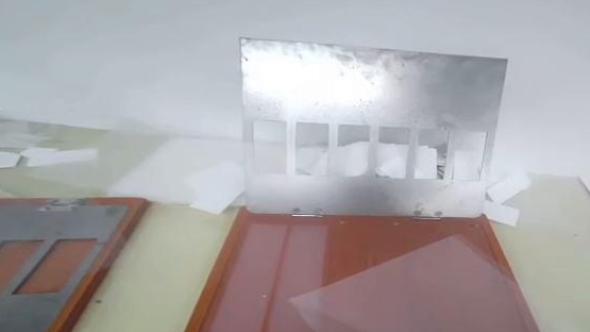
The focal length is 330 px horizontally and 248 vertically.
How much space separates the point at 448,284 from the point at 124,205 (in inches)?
14.98

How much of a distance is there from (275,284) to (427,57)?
0.350 meters

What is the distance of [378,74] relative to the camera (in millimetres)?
371

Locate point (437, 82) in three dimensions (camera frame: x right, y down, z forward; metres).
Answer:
(0.157, -0.123, 0.364)

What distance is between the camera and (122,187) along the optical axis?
19.02 inches

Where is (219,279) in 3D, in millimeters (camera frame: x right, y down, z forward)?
(-71, 145, 333)

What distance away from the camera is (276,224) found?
1.306 ft

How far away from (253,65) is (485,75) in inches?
9.84

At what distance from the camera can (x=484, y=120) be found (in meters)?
0.359

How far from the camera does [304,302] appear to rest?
0.292 m

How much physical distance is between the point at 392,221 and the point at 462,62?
0.824 ft

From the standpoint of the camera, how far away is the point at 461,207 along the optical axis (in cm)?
37.6

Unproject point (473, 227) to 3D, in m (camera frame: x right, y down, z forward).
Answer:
(0.215, 0.097, 0.362)

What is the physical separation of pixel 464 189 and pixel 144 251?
0.368 meters

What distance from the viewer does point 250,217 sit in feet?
1.343

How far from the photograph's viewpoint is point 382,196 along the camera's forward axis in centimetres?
39.0

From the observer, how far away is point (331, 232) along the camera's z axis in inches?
14.86

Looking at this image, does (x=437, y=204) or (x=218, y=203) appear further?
(x=218, y=203)

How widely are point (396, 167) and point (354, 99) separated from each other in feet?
0.383

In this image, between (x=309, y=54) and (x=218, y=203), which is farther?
(x=218, y=203)
